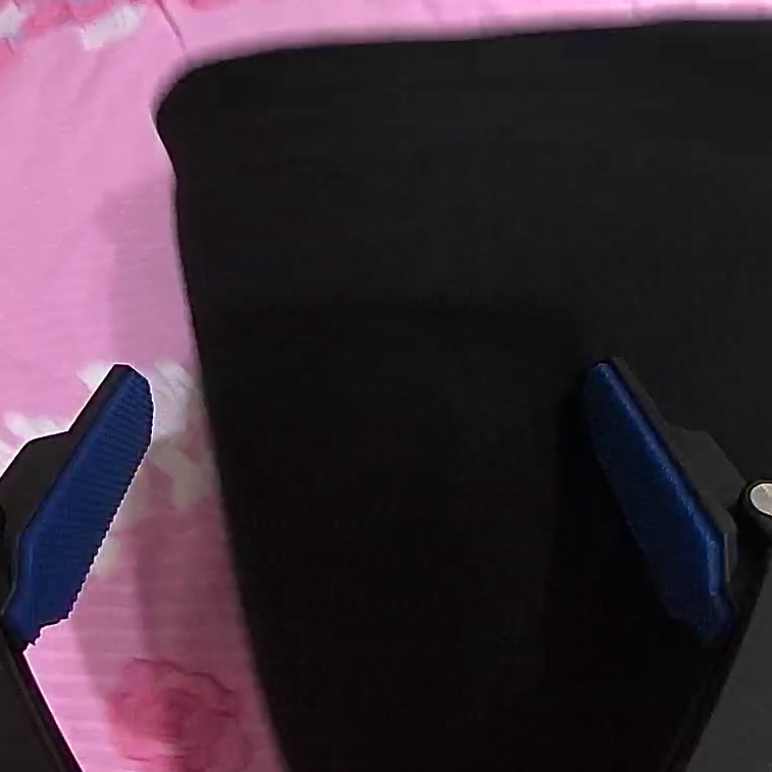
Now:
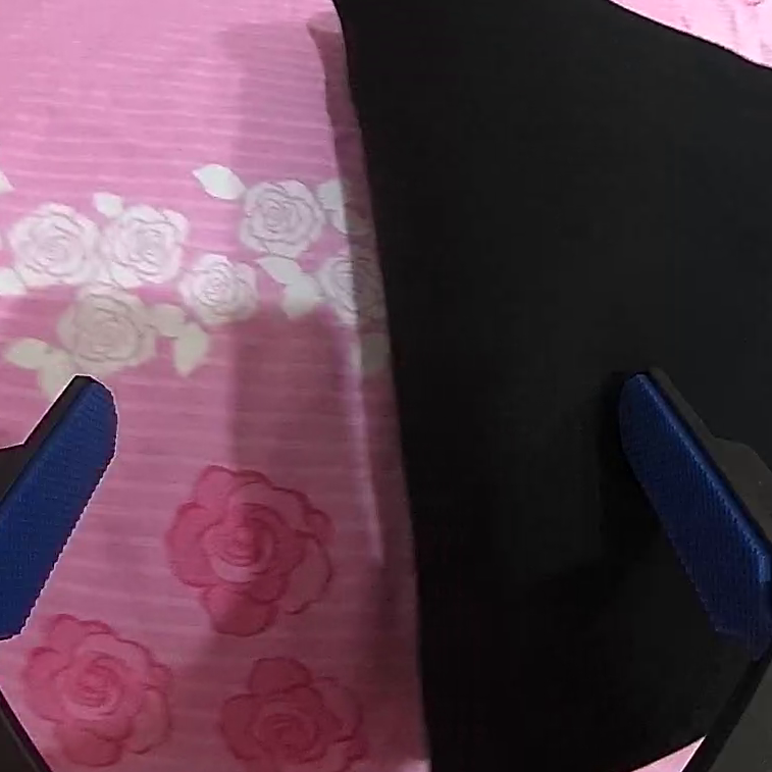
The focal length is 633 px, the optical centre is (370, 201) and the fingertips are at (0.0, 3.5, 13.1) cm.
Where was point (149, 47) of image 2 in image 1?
[38, 245]
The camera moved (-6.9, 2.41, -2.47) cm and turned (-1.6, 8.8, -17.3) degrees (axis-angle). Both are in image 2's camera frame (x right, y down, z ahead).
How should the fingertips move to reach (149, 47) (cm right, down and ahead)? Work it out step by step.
Same point in image 1: (38, 245)
Lens distortion: too large to triangulate
Depth by eye ≈ 20.4 cm
Right of the camera ≈ -7.6 cm
Down from the camera ≈ -5.3 cm
From the fingertips = (right, down, depth) - fingertips = (-7.6, -5.3, 20.4) - (0.0, 3.5, 13.1) = (-7.6, -8.8, 7.3) cm
Would closing now pinch that exact spot? no
